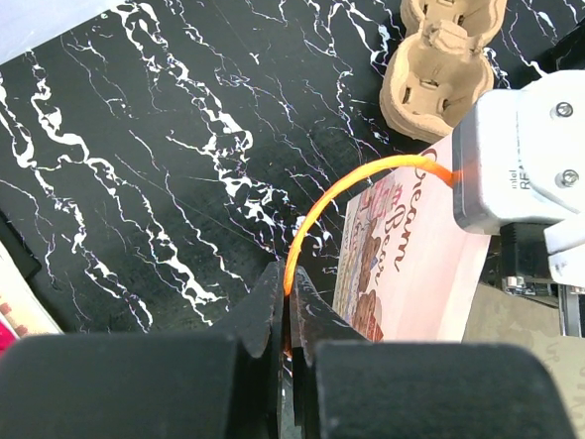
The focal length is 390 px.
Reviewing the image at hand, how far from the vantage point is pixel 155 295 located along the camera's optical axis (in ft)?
1.270

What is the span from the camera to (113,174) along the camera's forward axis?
1.311 ft

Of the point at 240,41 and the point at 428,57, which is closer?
the point at 428,57

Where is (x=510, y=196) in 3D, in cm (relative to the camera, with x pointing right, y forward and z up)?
(6.1, 10.7, 0.6)

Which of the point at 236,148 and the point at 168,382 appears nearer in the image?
the point at 168,382

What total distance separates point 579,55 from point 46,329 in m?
0.642

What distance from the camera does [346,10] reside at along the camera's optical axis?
464 mm

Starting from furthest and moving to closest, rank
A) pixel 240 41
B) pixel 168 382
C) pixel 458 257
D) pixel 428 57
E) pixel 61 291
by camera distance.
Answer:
pixel 240 41 → pixel 428 57 → pixel 61 291 → pixel 458 257 → pixel 168 382

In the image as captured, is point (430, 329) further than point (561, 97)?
Yes

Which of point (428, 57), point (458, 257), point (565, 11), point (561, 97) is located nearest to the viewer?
point (561, 97)

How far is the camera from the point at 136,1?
43.1cm

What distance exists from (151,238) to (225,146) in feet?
0.409

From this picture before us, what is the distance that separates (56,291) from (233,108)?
26.0 centimetres

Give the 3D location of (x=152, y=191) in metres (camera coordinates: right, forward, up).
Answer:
(-0.146, 0.402, 0.029)

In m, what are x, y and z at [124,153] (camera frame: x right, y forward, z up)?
(-0.176, 0.404, 0.069)

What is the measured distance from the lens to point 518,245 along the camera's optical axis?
108mm

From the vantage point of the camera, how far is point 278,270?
133 millimetres

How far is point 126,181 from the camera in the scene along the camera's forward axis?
40.0 cm

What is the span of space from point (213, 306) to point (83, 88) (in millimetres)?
268

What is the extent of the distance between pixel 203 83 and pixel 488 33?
0.309 m

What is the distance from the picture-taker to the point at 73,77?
1.342ft

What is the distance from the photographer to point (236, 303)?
0.099 m

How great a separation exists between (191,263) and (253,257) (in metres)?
0.063
